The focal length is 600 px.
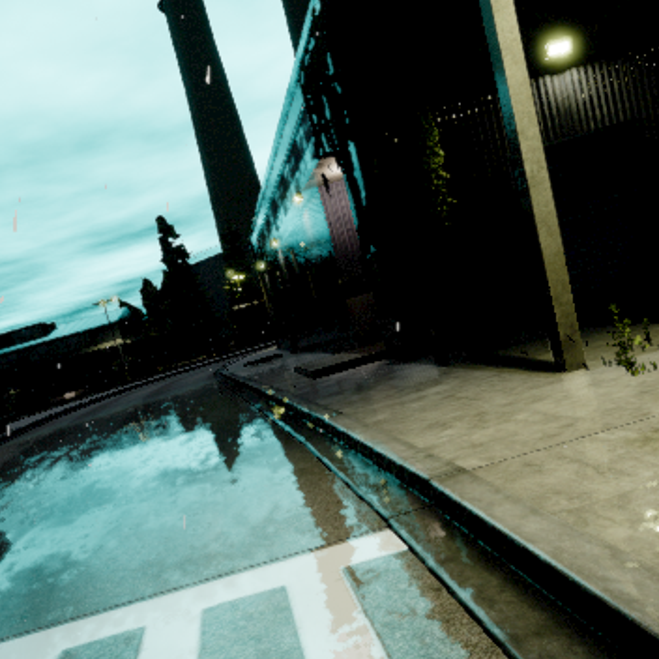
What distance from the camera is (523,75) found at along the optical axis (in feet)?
25.7

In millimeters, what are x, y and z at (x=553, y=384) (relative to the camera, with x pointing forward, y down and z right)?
(7407, 725, 2587)

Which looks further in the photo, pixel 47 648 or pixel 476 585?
pixel 47 648

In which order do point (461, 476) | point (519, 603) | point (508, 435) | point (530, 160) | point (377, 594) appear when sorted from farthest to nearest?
point (530, 160)
point (508, 435)
point (461, 476)
point (377, 594)
point (519, 603)

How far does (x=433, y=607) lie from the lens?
338 centimetres

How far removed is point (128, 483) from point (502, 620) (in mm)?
7535

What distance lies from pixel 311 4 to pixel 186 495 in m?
11.2

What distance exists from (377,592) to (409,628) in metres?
0.52

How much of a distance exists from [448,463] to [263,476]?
3.07 meters

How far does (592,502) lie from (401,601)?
1310 mm

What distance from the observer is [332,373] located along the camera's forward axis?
15.3 meters

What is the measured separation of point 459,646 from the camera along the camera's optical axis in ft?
9.65

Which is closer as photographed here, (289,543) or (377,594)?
(377,594)

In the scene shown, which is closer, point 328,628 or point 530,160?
point 328,628

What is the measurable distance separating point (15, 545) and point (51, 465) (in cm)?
762

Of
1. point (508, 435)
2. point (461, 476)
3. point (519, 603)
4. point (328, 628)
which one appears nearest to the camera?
point (519, 603)

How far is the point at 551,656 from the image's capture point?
2.62 m

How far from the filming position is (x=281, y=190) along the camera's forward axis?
2582 centimetres

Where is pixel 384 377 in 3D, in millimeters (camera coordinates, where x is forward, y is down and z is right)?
(12051, 1039, 1039)

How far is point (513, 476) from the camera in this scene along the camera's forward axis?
4544 mm

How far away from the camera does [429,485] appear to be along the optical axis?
4.83m

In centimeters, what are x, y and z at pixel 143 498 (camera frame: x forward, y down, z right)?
(785, 239, -260)

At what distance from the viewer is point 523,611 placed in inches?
119
